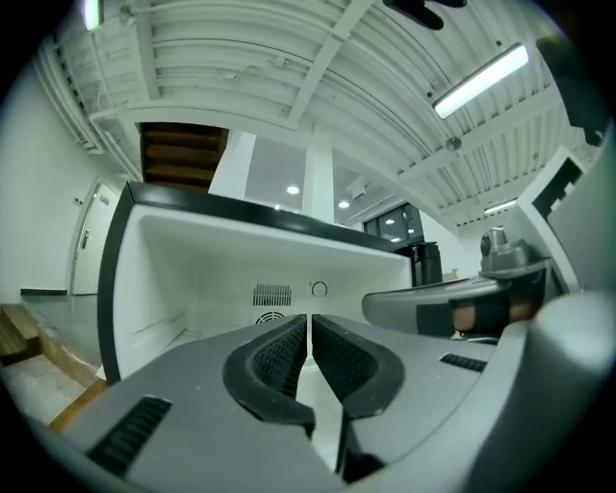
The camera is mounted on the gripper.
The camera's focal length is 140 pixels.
the surface at (396, 192) or the surface at (222, 148) nearer camera: surface at (222, 148)
true distance the surface at (397, 278) to the surface at (396, 192) (meters): 3.65
shallower of the surface at (240, 125) and the surface at (397, 278): surface at (397, 278)
sensor-to-surface at (387, 169) distance (meters): 2.72
true distance the surface at (222, 148) to the surface at (431, 160) (meters): 4.20
